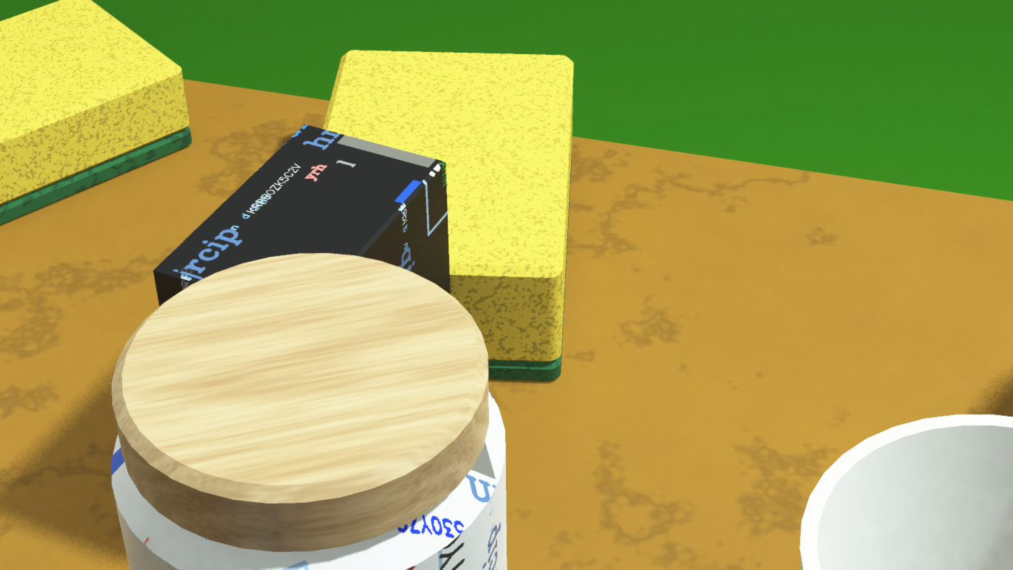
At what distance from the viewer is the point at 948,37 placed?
212.6cm

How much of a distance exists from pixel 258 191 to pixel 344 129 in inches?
4.02

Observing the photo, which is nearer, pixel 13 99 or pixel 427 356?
pixel 427 356

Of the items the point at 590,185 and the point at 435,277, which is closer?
the point at 435,277

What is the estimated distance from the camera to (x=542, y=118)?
1.569ft

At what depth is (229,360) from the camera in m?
0.285

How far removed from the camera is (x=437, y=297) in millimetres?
298

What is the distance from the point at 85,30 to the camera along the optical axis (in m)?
0.536

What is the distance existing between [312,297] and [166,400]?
0.035 metres

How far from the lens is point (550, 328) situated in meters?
0.434

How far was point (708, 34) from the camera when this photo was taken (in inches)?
84.18

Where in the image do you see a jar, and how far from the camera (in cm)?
(309, 424), 27.3 cm

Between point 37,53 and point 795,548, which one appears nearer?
point 795,548

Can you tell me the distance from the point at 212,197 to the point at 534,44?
5.366ft

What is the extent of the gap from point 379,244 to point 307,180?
27 mm

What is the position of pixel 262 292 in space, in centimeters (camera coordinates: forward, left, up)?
(30.0, 4.3, -0.1)

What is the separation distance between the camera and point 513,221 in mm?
439

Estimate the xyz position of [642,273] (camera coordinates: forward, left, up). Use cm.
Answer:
(48.3, -3.9, 0.3)
